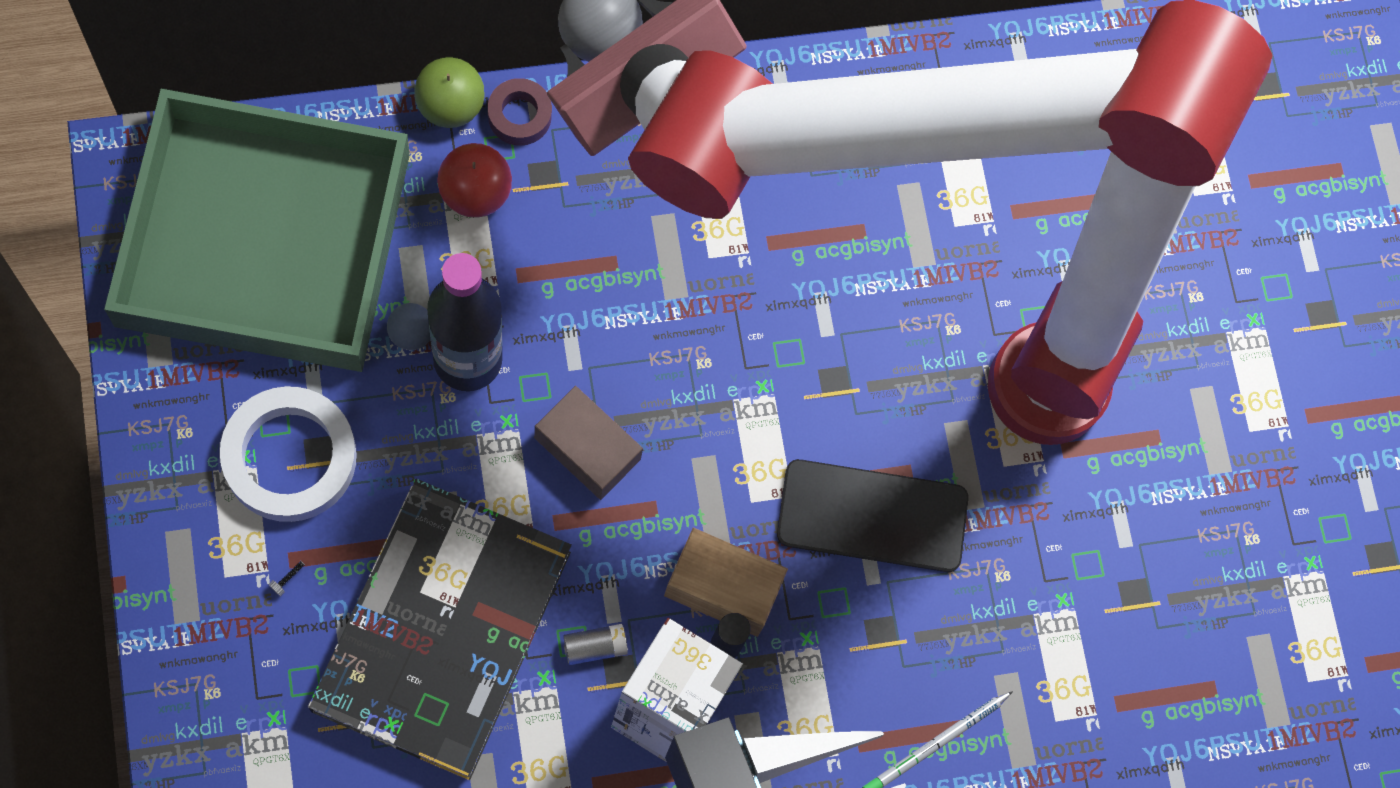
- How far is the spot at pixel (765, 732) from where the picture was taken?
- 1.90 m
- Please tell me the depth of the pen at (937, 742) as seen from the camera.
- 1.61 m
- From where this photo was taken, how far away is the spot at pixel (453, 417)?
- 1.95 m
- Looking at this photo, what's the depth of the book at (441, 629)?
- 1.87 m
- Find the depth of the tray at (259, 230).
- 1.98 m
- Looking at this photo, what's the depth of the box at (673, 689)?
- 1.70 m
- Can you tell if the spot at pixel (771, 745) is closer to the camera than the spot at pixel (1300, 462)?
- yes
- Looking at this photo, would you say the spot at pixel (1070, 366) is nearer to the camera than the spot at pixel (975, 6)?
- yes
